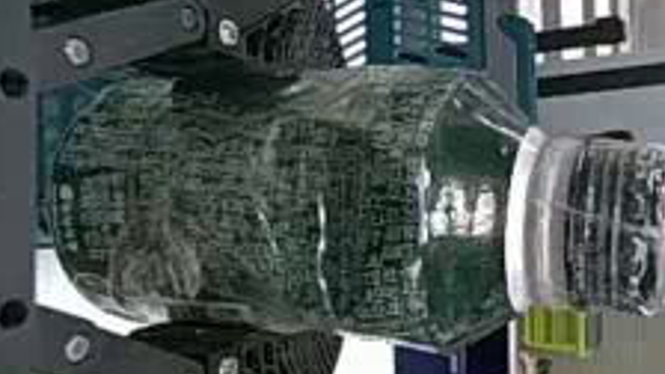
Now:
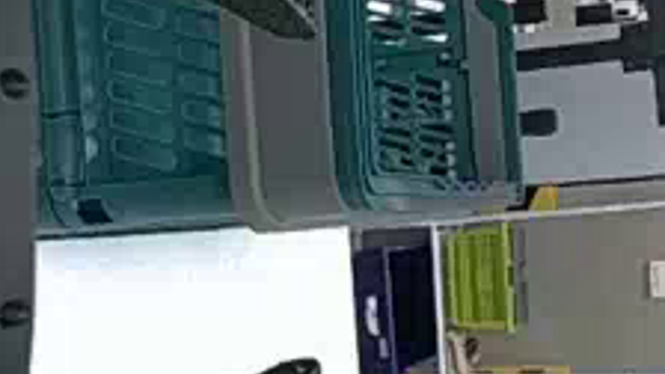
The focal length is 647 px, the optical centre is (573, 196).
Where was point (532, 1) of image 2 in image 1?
[611, 22]
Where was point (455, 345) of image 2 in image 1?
[527, 366]
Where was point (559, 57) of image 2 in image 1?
[630, 78]
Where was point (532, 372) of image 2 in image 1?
out of view
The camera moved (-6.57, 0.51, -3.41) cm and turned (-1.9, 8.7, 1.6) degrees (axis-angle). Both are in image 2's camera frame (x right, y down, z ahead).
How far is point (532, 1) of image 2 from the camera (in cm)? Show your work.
In image 1: (611, 22)
Lens distortion: small
Corrected for the turn = (611, 22) rotated by (1.9, -8.7, -1.6) degrees = (507, -1)
Parallax in x = 507 - 532 = -25 px
Pixels from centre = 507 - 573 = -66 px
Depth = (focal length * move right - pixels from centre * move ahead) / parallax = (647 * (-6.57) - (-66) * (-3.41)) / (-25) = (-4250.79 - 225.06) / (-25) = -4475.85 / (-25) = 179.0 cm
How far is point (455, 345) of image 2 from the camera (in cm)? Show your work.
In image 1: (527, 366)
Lens distortion: small
Corrected for the turn = (527, 366) rotated by (1.9, -8.7, -1.6) degrees = (432, 349)
Parallax in x = 432 - 455 = -23 px
Pixels from centre = 432 - 573 = -141 px
Depth = (focal length * move right - pixels from centre * move ahead) / parallax = (647 * (-6.57) - (-141) * (-3.41)) / (-23) = (-4250.79 - 480.81) / (-23) = -4731.6 / (-23) = 205.7 cm
